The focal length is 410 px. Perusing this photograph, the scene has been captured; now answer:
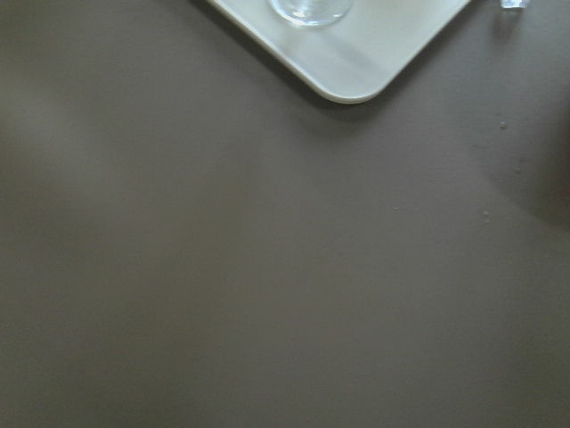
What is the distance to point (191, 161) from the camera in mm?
306

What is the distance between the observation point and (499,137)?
317 millimetres

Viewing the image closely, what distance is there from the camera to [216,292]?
28.0 centimetres

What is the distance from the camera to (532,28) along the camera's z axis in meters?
0.350

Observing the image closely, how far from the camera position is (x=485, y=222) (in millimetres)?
298

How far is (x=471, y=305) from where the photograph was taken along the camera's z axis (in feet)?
0.930

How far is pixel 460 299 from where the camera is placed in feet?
0.932

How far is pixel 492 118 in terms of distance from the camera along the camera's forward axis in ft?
1.058

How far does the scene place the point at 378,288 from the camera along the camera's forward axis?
0.283 meters
